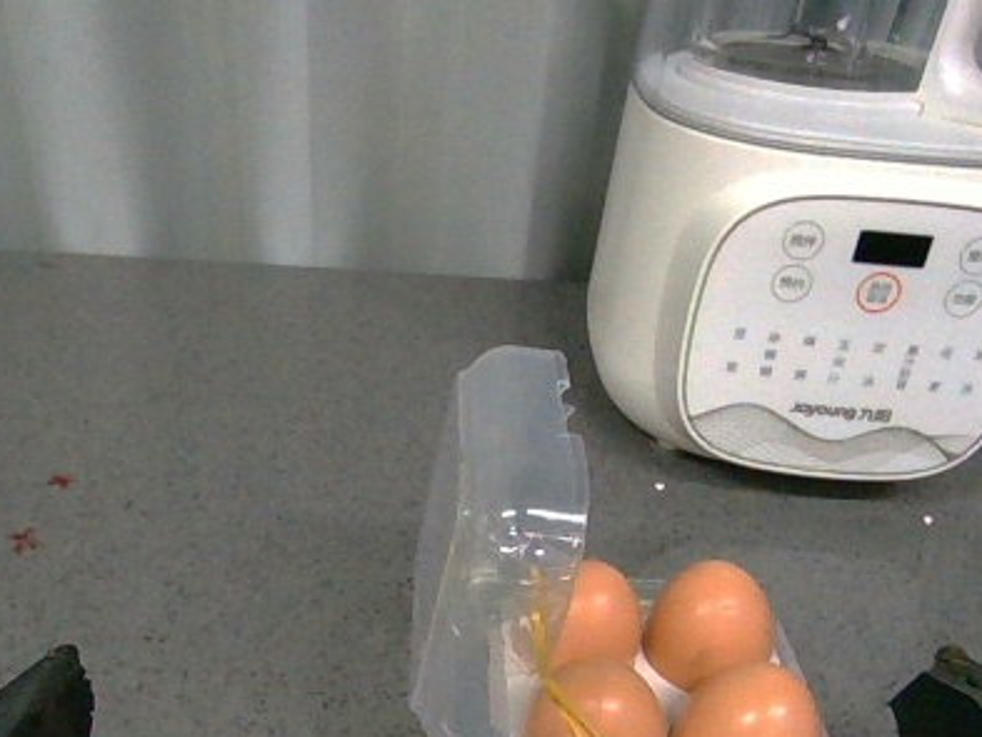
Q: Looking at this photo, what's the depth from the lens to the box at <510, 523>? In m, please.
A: 0.244 m
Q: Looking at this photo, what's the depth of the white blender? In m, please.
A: 0.405 m
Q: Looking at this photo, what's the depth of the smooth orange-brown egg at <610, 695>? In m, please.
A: 0.286 m
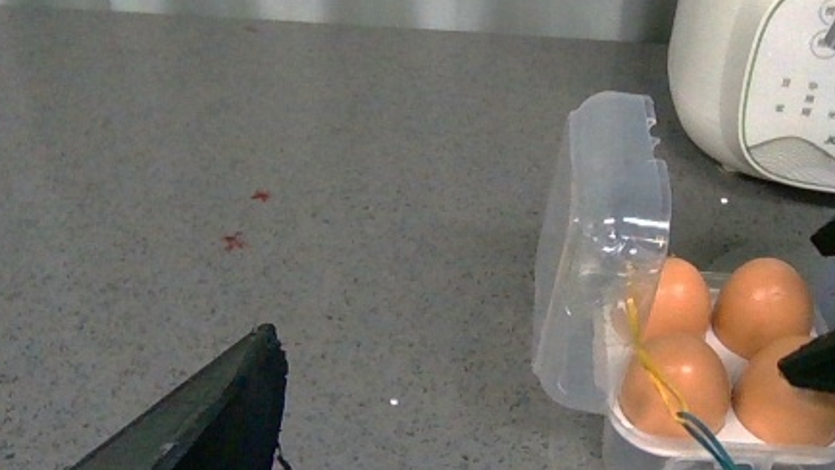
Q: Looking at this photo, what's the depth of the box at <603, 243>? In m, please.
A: 0.242 m
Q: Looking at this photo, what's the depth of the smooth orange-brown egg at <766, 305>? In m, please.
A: 0.317 m
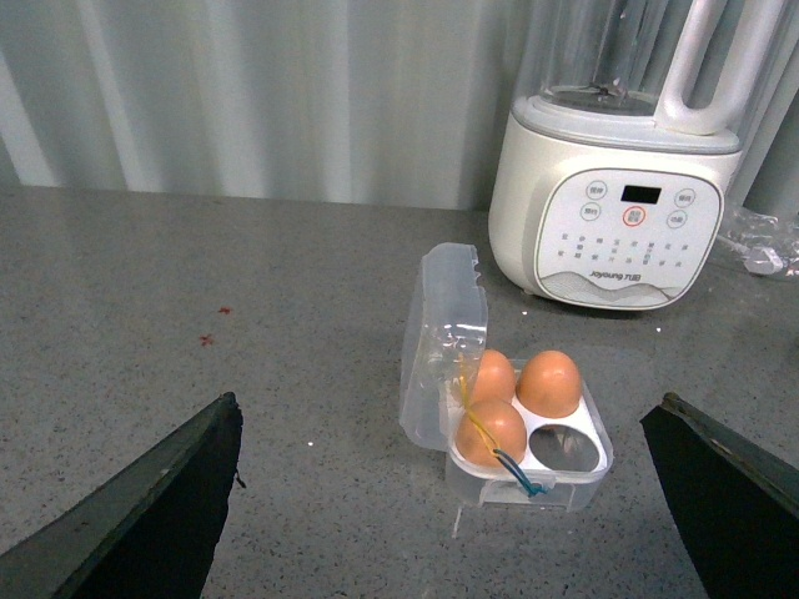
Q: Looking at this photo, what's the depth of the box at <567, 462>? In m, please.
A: 0.301 m
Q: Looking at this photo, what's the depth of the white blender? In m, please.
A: 0.407 m
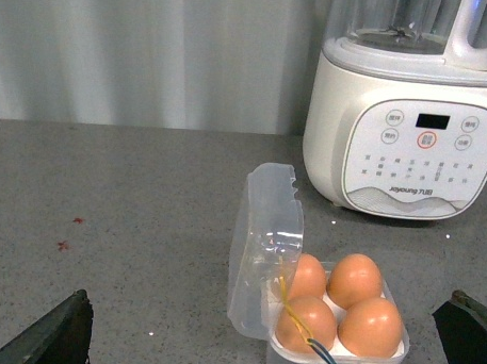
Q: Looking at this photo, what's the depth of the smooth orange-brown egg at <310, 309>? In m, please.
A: 0.288 m
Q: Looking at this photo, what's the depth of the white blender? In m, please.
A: 0.405 m
